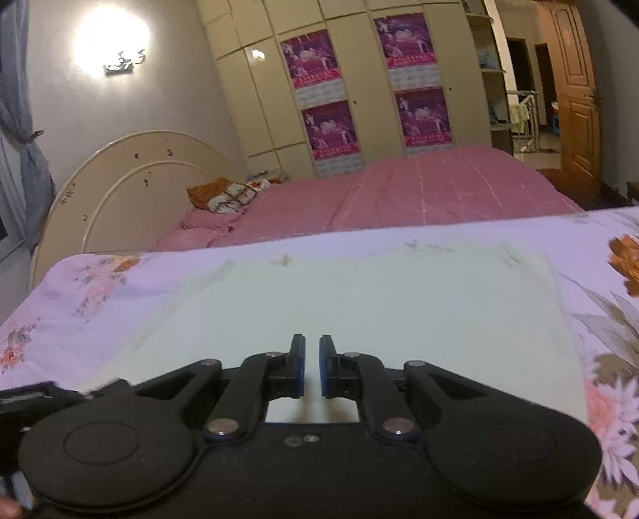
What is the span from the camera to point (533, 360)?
149mm

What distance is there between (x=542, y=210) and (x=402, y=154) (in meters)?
1.570

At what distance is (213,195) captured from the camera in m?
1.737

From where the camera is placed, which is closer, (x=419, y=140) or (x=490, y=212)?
(x=490, y=212)

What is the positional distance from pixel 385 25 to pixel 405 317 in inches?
93.48

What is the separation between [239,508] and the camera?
0.123 feet

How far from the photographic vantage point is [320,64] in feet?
6.142

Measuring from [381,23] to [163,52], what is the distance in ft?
5.175

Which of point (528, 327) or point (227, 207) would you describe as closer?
point (528, 327)

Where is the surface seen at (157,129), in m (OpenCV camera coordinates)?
(-0.961, -0.890, 1.503)

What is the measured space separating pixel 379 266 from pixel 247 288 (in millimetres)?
121

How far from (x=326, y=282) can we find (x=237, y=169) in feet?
7.568

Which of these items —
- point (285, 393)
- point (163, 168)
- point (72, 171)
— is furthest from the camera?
point (163, 168)

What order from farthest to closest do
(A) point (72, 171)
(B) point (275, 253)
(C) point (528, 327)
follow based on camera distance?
(A) point (72, 171) > (B) point (275, 253) > (C) point (528, 327)

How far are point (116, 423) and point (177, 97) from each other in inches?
86.38

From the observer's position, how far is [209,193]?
175.9cm

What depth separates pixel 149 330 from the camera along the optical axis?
10.24 inches

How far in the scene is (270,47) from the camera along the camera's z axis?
6.044 ft

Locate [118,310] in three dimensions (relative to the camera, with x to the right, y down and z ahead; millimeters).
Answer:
(-277, 51, 357)

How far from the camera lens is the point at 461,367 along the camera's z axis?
5.81 inches

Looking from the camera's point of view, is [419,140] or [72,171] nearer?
[72,171]

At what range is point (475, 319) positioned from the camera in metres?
0.175

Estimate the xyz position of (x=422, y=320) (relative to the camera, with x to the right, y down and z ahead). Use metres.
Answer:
(0.072, 0.030, 0.188)
